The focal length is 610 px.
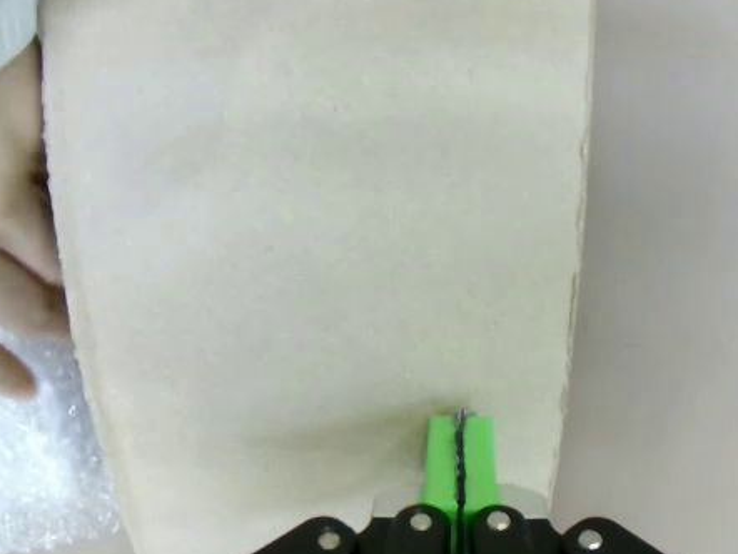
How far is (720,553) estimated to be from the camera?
8.40 inches

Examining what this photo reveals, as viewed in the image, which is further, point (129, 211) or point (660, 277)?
point (660, 277)

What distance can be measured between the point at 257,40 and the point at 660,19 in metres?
0.126

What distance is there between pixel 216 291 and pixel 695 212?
5.97 inches

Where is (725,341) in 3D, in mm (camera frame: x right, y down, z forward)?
(127, 23, 190)

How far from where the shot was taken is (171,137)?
13.9 cm

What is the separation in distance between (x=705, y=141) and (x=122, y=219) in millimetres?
177

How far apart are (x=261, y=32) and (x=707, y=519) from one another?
0.790 feet

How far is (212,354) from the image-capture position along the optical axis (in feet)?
0.512

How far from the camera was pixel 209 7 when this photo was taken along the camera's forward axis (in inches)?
5.08

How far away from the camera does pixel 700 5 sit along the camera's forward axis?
0.162 metres

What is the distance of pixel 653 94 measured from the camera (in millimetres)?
174

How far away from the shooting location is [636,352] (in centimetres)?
19.9

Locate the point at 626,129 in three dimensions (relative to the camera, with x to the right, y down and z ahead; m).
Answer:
(0.082, -0.048, 0.179)

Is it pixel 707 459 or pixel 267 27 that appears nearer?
pixel 267 27

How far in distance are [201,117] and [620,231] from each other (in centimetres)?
13.4

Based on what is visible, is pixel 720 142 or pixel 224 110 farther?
pixel 720 142

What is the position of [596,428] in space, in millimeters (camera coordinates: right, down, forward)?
(84, 56, 209)

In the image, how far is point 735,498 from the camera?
0.205 meters

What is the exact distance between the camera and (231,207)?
144 millimetres
